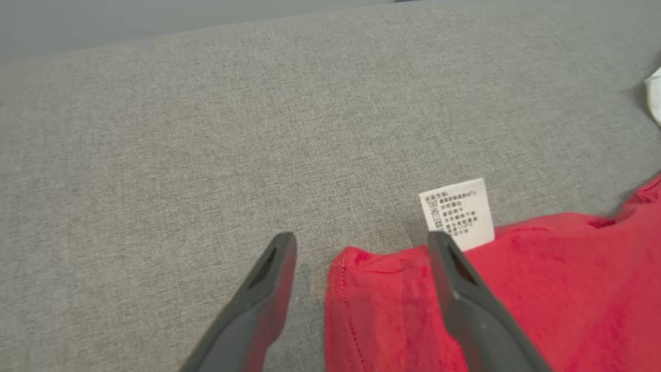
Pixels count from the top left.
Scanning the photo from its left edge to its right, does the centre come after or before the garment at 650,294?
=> before
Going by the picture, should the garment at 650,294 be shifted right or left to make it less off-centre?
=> left
